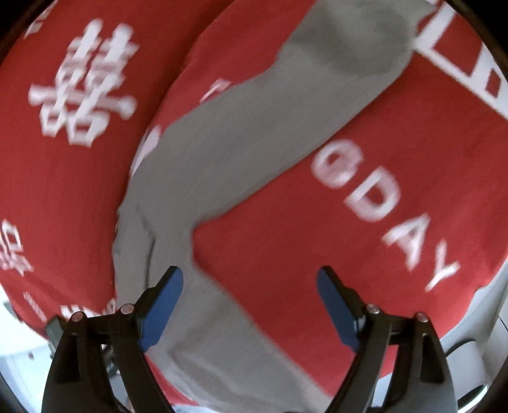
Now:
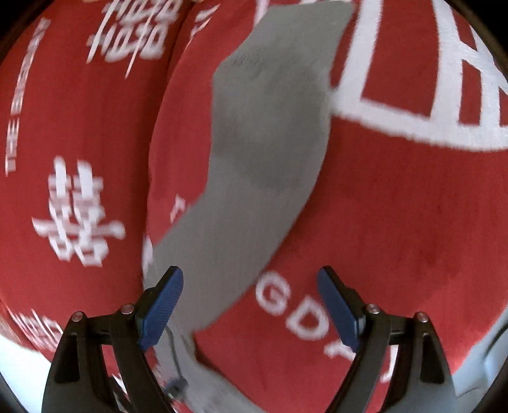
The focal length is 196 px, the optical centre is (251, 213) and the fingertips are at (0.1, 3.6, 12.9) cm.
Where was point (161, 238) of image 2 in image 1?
[176, 122]
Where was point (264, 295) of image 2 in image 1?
[327, 163]
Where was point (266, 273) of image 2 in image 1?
[333, 142]
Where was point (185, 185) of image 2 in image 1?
[235, 69]
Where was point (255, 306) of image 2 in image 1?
[309, 177]
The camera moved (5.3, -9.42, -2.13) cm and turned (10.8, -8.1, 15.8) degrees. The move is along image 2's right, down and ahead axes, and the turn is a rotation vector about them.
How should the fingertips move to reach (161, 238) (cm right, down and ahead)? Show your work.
Same point in image 1: (176, 122)
Lens distortion: too large to triangulate
Depth by eye ~ 26.7 cm
Right of the camera ~ -13.2 cm
Down from the camera ~ 3.7 cm
Offset = (right, down, depth) - fingertips = (-13.2, 3.7, 26.7) - (0.1, 3.6, 12.9) = (-13.3, 0.1, 13.8) cm
Would closing now pinch that exact spot? no
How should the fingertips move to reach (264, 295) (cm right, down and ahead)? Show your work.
Same point in image 1: (327, 163)
Lens distortion: too large to triangulate
Depth by eye ~ 14.3 cm
Right of the camera ~ 1.1 cm
Down from the camera ~ 6.4 cm
Offset = (right, down, depth) - fingertips = (1.1, 6.4, 14.3) - (0.1, 3.6, 12.9) = (1.0, 2.8, 1.4) cm
Would closing now pinch that exact spot? no
